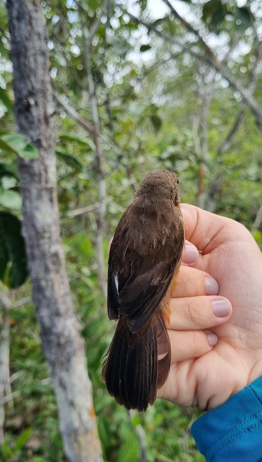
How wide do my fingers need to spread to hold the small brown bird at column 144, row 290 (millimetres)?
I'd say 42 millimetres.

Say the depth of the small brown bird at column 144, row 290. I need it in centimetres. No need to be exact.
I'd say 22 centimetres.

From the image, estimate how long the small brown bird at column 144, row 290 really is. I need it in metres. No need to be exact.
Roughly 0.16 metres.

